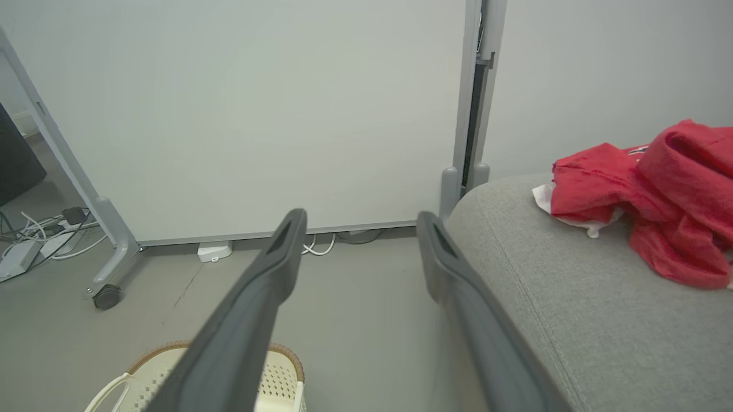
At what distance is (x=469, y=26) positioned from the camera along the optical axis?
543 mm

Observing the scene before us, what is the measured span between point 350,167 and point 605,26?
0.621 metres

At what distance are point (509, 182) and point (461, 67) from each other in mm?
298

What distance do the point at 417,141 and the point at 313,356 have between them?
1.762 ft

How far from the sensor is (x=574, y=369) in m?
0.207

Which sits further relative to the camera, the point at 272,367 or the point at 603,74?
the point at 603,74

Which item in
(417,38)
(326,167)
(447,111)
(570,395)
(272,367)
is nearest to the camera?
(570,395)

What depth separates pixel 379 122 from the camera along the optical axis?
0.650 metres

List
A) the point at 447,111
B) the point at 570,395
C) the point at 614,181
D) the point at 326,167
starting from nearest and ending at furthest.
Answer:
the point at 570,395 < the point at 614,181 < the point at 447,111 < the point at 326,167

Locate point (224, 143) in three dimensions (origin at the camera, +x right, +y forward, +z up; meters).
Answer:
(-0.336, 0.672, 0.150)

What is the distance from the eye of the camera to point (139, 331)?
0.663 metres

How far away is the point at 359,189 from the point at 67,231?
1200 millimetres

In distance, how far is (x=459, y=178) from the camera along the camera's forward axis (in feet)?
2.425

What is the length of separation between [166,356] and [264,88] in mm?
542

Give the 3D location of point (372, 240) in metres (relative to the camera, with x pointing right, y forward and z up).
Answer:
(0.027, 0.880, -0.111)

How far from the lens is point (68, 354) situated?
61.8 centimetres

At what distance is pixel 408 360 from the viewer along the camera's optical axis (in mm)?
562

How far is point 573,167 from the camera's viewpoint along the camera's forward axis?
0.303 metres

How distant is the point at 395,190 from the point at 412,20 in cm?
38.7

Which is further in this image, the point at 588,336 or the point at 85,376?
the point at 85,376

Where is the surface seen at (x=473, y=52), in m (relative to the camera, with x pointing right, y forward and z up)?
(0.228, 0.570, 0.318)

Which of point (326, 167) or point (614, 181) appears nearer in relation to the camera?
point (614, 181)

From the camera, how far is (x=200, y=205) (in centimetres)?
77.0
